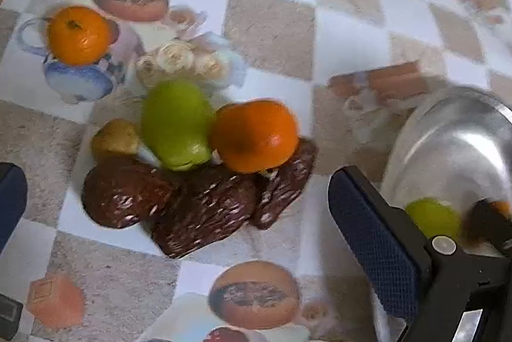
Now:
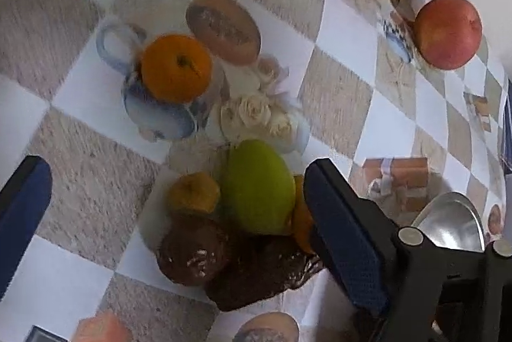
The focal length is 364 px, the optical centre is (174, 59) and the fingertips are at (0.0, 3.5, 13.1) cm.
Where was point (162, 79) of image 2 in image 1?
[60, 45]
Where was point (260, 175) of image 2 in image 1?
[173, 108]
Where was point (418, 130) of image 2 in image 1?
[393, 36]
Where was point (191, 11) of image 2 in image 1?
out of view
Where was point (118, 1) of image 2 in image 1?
[31, 3]
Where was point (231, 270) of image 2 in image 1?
[168, 211]
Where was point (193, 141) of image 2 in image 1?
[114, 97]
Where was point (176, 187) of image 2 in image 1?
[94, 137]
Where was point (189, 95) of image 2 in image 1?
[91, 54]
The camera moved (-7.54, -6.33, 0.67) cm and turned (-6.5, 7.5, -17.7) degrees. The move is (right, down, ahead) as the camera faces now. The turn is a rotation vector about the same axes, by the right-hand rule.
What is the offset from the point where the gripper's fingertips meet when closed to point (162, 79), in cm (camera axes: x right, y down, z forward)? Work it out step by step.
In image 1: (60, 45)
Lens distortion: small
Without the rotation = (60, 45) rotated by (6.5, -7.5, 17.7) degrees = (21, -42)
Disparity in x = 21 − 162 = -141 px
Pixels from centre = 21 − 174 = -153 px
Depth = (focal length × move right − pixels from centre × move ahead) ÷ disparity = (364 × (-7.54) − (-153) × 0.67) ÷ (-141) = (-2744.56 − (-102.51)) ÷ (-141) = -2642.05 ÷ (-141) = 18.7 cm
Right of the camera = (x − centre x) × depth ÷ focal length = (162 − 174) × 18.7 ÷ 364 = -0.6 cm
Down from the camera = (y − centre y) × depth ÷ focal length = (79 − 59) × 18.7 ÷ 364 = 1.0 cm
From the fingertips = (right, down, depth) − fingertips = (-0.6, 1.0, 18.7) − (0.0, 3.5, 13.1) = (-0.6, -2.5, 5.6) cm
Would the fingertips close on that exact spot? no
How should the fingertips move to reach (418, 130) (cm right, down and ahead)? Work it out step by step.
In image 1: (393, 36)
Lens distortion: too large to triangulate
Depth ≈ 27.4 cm
Right of the camera ≈ 22.3 cm
Down from the camera ≈ 6.5 cm
From the fingertips = (right, down, depth) − fingertips = (22.3, 6.5, 27.4) − (0.0, 3.5, 13.1) = (22.3, 3.0, 14.3) cm
Would the fingertips close on that exact spot? no
